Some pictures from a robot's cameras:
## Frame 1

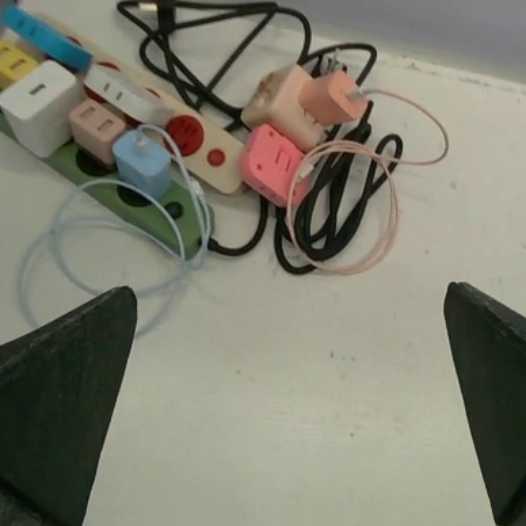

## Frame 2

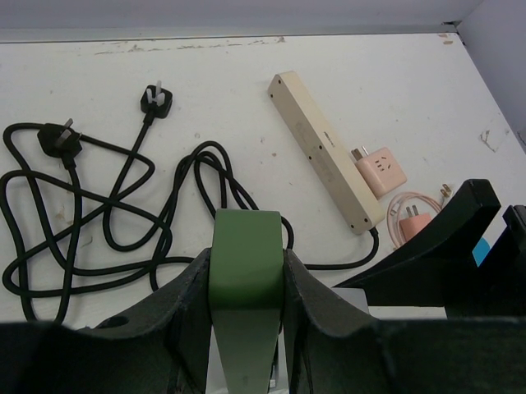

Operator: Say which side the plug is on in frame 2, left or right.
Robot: Right.
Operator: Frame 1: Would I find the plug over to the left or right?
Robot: Left.
